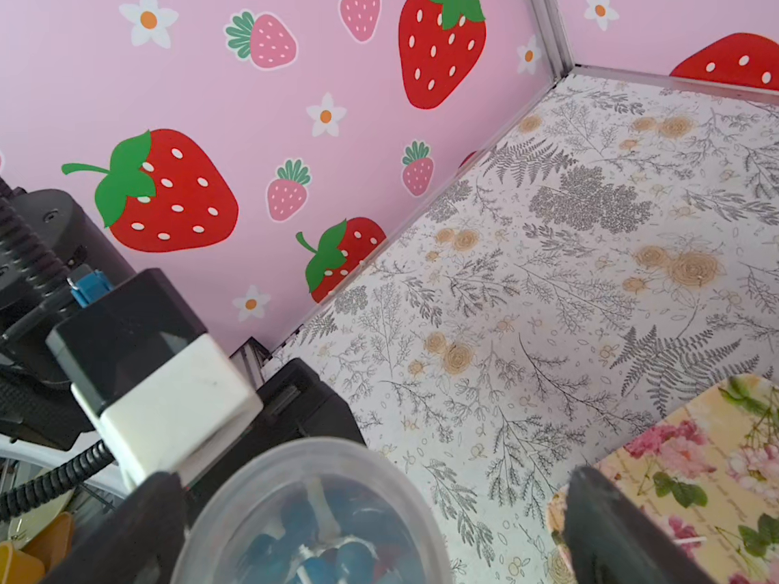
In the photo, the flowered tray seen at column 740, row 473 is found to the right of the gripper.
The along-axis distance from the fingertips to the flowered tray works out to one hundred eighty-two millimetres.
